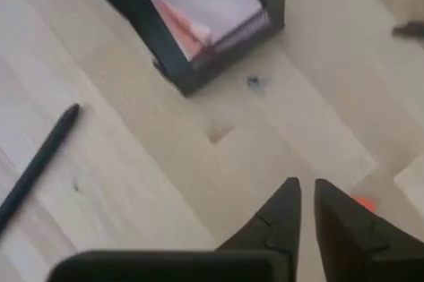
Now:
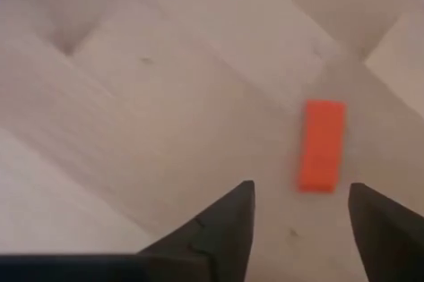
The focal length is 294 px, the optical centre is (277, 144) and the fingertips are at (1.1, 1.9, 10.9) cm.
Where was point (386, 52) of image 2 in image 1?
[410, 174]
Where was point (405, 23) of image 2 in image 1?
out of view
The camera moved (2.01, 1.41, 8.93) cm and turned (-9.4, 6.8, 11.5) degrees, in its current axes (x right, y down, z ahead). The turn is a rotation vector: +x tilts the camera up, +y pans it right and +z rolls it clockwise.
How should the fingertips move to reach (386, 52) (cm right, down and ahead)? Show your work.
Same point in image 1: (410, 174)
Lens distortion: small
Without the rotation = (410, 174) rotated by (9.4, -6.8, -11.5) degrees = (369, 103)
Parallax in y = 103 - 52 = 51 px
Pixels from centre = 103 - 144 = -41 px
Depth = (focal length * move down - pixels from centre * move ahead) / parallax = (294 * 1.41 - (-41) * 8.93) / 51 = (414.54 - (-366.13)) / 51 = 780.67 / 51 = 15.3 cm
Right of the camera = (x - centre x) * depth / focal length = (386 - 277) * 15.3 / 294 = 5.7 cm
Down from the camera = (y - centre y) * depth / focal length = (52 - 144) * 15.3 / 294 = -4.8 cm
Offset = (right, down, depth) - fingertips = (5.7, -4.8, 15.3) - (1.1, 1.9, 10.9) = (4.6, -6.7, 4.4) cm
Between the fingers? no
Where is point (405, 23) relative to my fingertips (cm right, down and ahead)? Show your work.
Same point in image 1: out of view, so can't triangulate
Depth ~ 15.7 cm
Right of the camera = (x - centre x) * depth / focal length = (405 - 277) * 15.7 / 294 = 6.8 cm
Down from the camera = (y - centre y) * depth / focal length = (23 - 144) * 15.7 / 294 = -6.5 cm
Offset = (right, down, depth) - fingertips = (6.8, -6.5, 15.7) - (1.1, 1.9, 10.9) = (5.7, -8.4, 4.8) cm
Between the fingers? no
